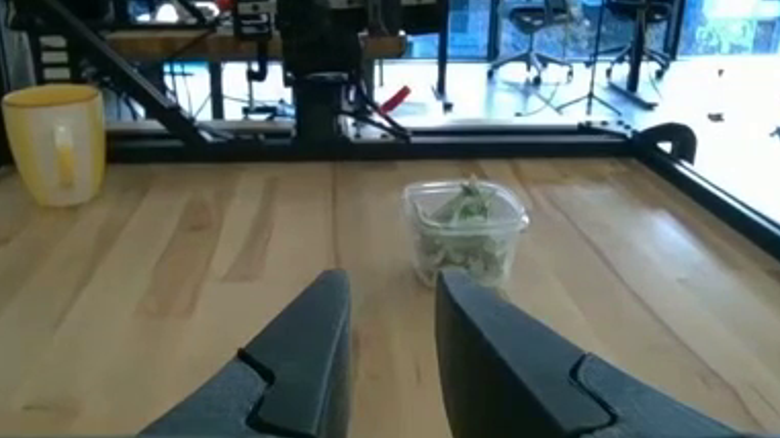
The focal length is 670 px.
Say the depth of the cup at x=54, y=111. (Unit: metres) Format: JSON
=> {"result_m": 0.584}
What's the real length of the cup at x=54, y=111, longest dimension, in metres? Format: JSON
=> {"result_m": 0.119}
